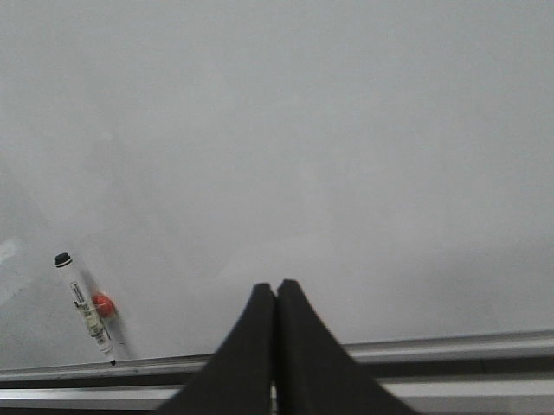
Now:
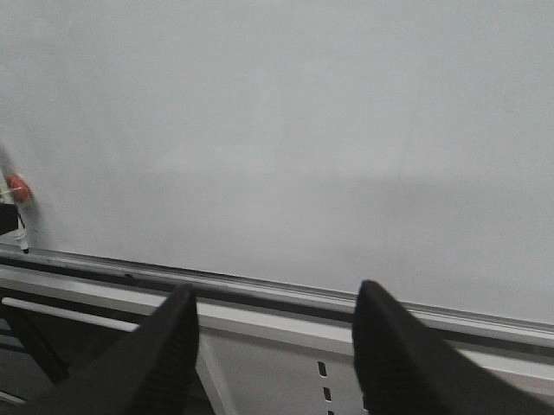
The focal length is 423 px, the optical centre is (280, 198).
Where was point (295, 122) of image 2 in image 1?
[316, 182]
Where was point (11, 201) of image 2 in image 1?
[98, 316]
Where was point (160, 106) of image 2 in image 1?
[204, 200]
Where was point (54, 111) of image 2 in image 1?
[123, 227]
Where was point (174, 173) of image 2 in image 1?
[227, 256]
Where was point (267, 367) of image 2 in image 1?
out of view
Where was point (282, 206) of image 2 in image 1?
[327, 262]
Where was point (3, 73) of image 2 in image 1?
[81, 207]
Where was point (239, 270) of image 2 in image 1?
hidden
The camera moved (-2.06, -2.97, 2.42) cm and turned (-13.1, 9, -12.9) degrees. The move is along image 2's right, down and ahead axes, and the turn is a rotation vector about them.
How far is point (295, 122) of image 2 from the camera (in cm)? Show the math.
Same point in image 1: (316, 182)
Lens distortion: small
With the camera's turn undone = (316, 182) rotated by (13.1, -9, 12.9) degrees = (264, 85)
Disparity in y = 85 − 122 = -37 px
Pixels from centre = 85 − 198 = -113 px
Depth = (focal length × move down − pixels from centre × move ahead) / disparity = (423 × (-2.97) − (-113) × 2.42) / (-37) = (-1256.31 − (-273.46)) / (-37) = -982.85 / (-37) = 26.6 cm
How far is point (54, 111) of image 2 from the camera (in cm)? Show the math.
Same point in image 1: (123, 227)
Lens distortion: small
With the camera's turn undone = (123, 227) rotated by (13.1, -9, 12.9) degrees = (47, 81)
Disparity in y = 81 − 111 = -30 px
Pixels from centre = 81 − 198 = -117 px
Depth = (focal length × move down − pixels from centre × move ahead) / disparity = (423 × (-2.97) − (-117) × 2.42) / (-30) = (-1256.31 − (-283.14)) / (-30) = -973.17 / (-30) = 32.4 cm
